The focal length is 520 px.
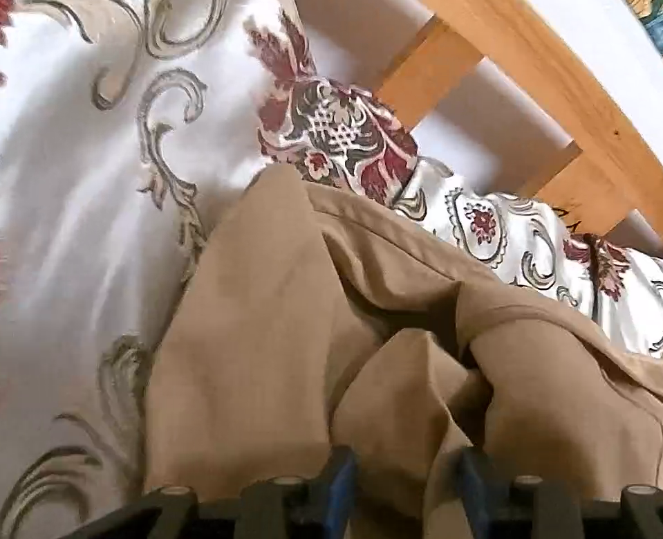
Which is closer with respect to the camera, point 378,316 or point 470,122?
point 378,316

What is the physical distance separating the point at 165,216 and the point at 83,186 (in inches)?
1.50

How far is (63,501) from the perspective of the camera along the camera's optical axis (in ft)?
0.41

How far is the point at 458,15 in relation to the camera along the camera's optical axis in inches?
12.97

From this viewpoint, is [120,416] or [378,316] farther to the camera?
[378,316]

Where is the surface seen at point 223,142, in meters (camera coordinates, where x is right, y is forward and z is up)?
(-0.054, 0.246, 0.063)

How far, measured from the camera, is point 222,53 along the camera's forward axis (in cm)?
24.9

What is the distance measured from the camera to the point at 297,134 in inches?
11.53

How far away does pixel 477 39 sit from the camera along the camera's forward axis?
34.2cm

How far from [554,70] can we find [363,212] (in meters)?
0.27

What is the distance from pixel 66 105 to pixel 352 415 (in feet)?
0.50

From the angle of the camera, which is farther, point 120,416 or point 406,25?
point 406,25

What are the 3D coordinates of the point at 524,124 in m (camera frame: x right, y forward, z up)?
(0.167, 0.423, 0.134)

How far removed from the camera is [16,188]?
0.15 meters

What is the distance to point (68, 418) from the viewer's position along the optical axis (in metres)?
0.14

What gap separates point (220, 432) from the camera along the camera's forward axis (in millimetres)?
149

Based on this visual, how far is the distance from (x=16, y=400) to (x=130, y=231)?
78mm
